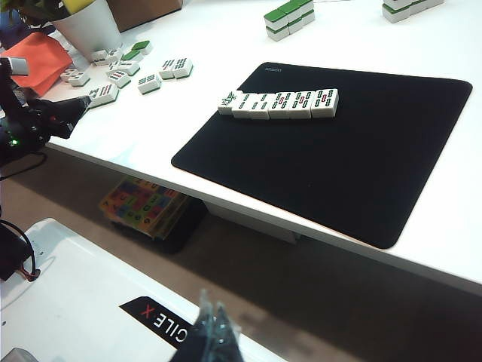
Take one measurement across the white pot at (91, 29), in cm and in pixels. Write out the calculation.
Physical size ~ 12.9 cm
Opposite edges: (70, 42), (114, 20)
Apparent size = sqrt((114 - 70)**2 + (42 - 20)**2) = 49 px
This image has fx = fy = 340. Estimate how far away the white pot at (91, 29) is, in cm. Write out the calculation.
Distance = focal length * physical size / apparent size = 340 * 12.9 / 49 = 89.5 cm
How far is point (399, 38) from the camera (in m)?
0.590
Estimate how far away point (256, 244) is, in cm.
131.2
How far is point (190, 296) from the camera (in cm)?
125.2
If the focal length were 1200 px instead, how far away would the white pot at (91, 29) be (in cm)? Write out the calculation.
Distance = focal length * physical size / apparent size = 1200 * 12.9 / 49 = 315.9 cm
